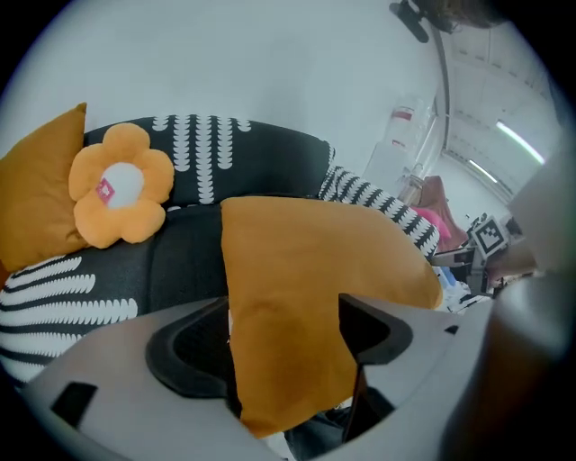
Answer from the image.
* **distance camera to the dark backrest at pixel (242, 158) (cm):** 41
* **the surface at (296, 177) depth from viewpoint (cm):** 57
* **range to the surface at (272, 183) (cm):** 52
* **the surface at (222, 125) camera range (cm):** 34
